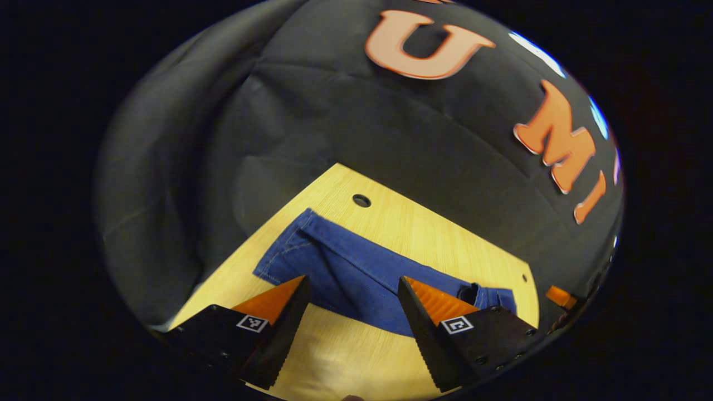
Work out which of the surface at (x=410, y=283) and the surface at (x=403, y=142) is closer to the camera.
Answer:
surface at (x=410, y=283)
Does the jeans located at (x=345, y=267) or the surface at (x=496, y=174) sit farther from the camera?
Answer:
surface at (x=496, y=174)
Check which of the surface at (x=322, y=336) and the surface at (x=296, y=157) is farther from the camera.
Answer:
surface at (x=296, y=157)
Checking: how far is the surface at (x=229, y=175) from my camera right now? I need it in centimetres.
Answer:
52.2
